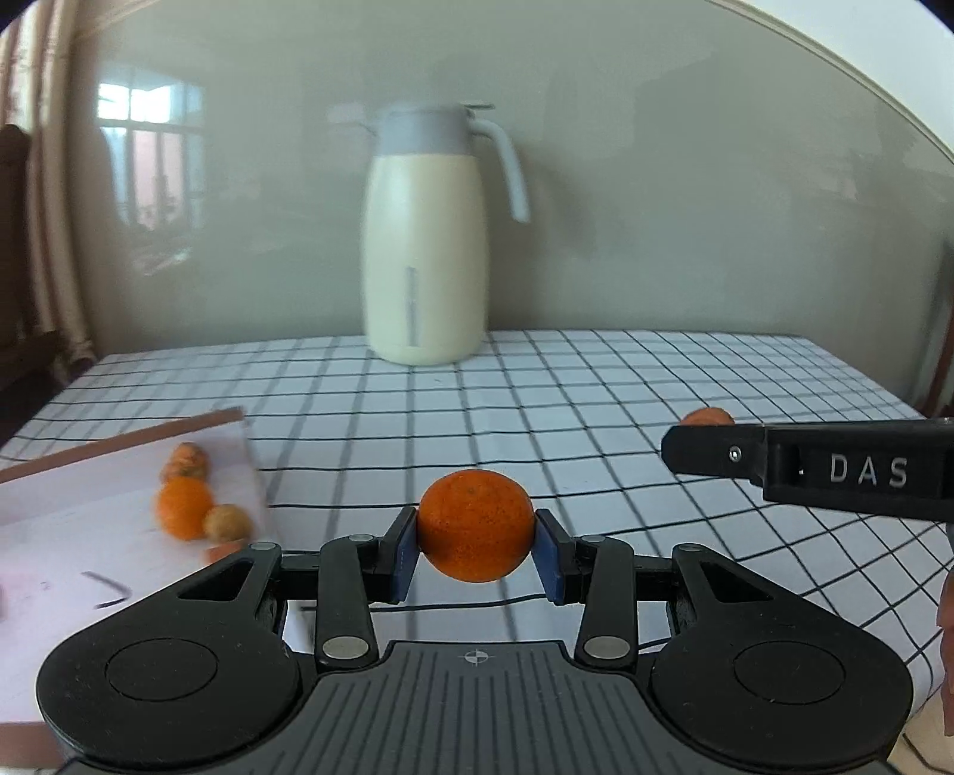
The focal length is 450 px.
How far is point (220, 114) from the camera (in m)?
0.405
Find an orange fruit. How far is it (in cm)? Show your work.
Location: (475, 517)
Endpoints: (476, 470), (476, 582)
Span in pixels = 582 - 470 = 112 px
Real span ≈ 3.4 cm
Distance = focal length · real span / span in pixels = 450 · 3.4 / 112 = 13.7 cm
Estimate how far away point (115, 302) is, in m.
0.489
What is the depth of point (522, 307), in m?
0.575
